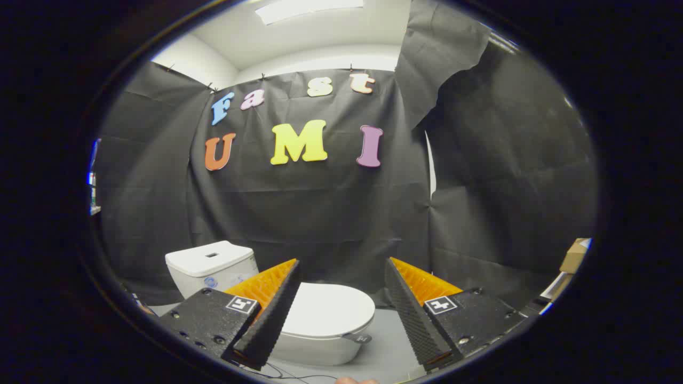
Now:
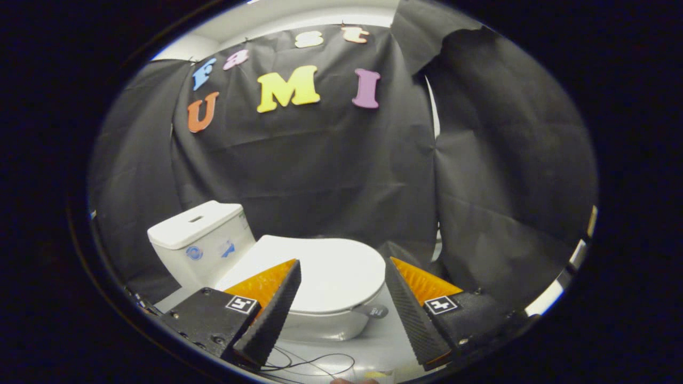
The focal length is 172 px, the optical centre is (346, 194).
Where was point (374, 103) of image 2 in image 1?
[376, 162]
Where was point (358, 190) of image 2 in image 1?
[359, 243]
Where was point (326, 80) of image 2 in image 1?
[334, 136]
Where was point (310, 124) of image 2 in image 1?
[318, 180]
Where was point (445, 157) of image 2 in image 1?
[438, 213]
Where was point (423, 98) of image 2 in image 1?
[421, 155]
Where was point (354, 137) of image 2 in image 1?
[357, 194]
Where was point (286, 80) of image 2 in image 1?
[297, 133]
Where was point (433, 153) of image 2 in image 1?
[428, 210]
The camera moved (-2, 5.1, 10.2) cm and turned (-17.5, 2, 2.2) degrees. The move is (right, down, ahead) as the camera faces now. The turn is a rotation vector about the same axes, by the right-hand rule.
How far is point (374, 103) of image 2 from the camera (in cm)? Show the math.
Match in image 1: (376, 162)
Lens distortion: too large to triangulate
Estimated depth ≈ 85.8 cm
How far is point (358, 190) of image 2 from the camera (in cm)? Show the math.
Match in image 1: (359, 243)
Lens distortion: too large to triangulate
Estimated depth ≈ 108.6 cm
